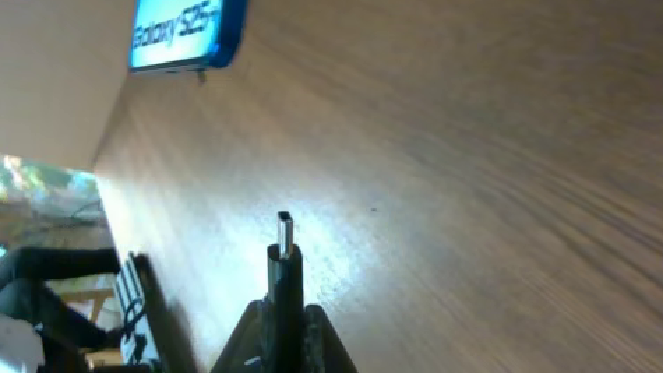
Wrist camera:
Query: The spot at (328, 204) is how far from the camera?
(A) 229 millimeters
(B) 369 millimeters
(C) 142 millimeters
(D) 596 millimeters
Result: B
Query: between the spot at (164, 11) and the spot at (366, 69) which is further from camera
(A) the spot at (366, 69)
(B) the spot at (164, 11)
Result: A
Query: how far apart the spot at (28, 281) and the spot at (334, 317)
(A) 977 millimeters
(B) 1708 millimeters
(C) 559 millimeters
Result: B
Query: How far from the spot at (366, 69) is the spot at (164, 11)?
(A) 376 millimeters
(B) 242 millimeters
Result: B
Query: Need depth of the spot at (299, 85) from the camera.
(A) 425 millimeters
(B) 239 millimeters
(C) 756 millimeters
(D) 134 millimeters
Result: A
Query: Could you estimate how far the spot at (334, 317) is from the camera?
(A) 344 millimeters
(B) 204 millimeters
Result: A
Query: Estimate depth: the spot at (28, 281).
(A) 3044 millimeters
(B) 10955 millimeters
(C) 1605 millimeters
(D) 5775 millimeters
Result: C
